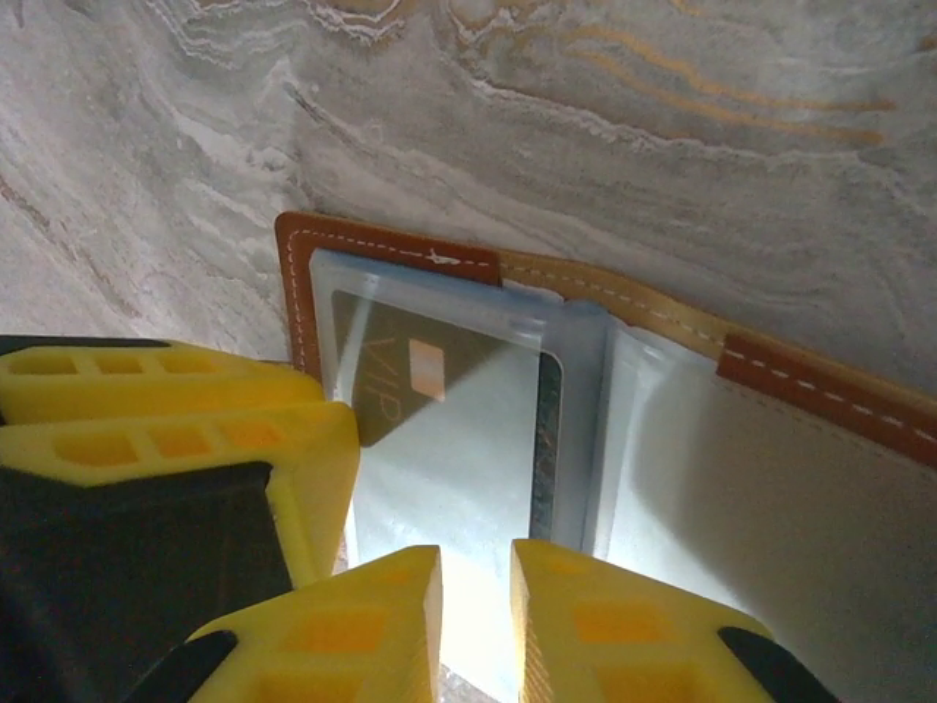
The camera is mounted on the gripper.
Prompt: Would you say the brown leather cover @ (x=893, y=416) is left or right of the gripper?
Response: Right, no doubt.

Prompt: Check the wrist cam and decide if the hand goes up or down to aim at the brown leather cover @ (x=893, y=416).
Response: Up.

Prompt: How far off is the brown leather cover @ (x=893, y=416) from whoever took this picture? (Unit: meters) No need to be exact.
Response: About 0.07 m from the camera.

